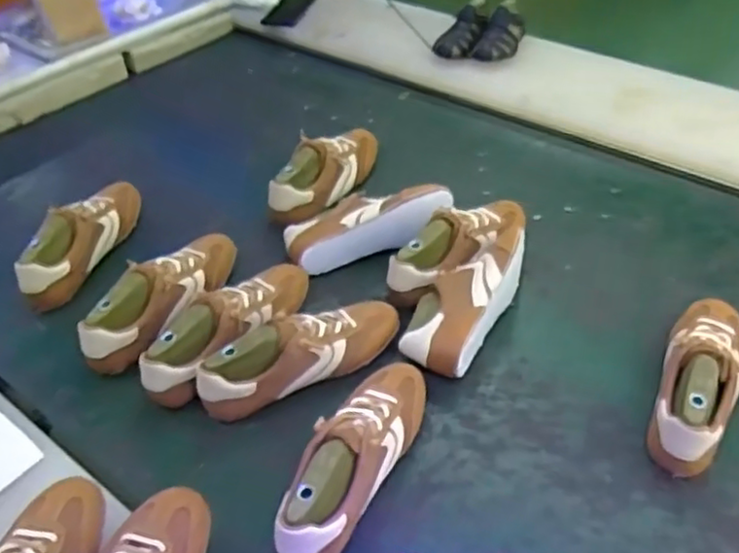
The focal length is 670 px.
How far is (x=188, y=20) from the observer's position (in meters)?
1.45

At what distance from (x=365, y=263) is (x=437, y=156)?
298 millimetres

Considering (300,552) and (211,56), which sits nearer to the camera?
(300,552)

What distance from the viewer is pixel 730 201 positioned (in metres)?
0.96

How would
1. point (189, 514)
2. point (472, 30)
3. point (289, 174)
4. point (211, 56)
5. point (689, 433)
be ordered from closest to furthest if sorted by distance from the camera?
point (189, 514) → point (689, 433) → point (289, 174) → point (472, 30) → point (211, 56)

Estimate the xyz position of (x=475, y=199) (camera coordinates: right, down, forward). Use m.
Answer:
(0.165, -0.120, 1.040)

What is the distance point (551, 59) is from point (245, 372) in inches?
34.97

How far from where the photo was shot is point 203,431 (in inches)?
29.02

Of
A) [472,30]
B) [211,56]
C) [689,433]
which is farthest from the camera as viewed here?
[211,56]

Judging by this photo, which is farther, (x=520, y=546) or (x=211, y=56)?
(x=211, y=56)

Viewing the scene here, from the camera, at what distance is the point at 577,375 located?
760 mm

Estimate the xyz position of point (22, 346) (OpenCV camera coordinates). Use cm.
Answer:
(-42.8, 8.7, 84.6)

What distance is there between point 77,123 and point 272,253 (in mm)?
527

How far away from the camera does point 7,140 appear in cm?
121.7

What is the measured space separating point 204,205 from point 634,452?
74.7 centimetres

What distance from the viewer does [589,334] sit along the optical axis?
80.8 centimetres

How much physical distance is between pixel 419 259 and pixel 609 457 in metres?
0.31

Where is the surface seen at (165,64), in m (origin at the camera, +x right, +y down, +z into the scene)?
(-0.419, -0.437, 1.401)

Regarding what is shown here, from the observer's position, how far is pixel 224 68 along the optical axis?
4.445ft

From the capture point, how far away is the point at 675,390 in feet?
2.19

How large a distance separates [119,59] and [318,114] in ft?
1.43

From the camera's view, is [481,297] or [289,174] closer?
[481,297]

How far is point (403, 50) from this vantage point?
4.180 feet
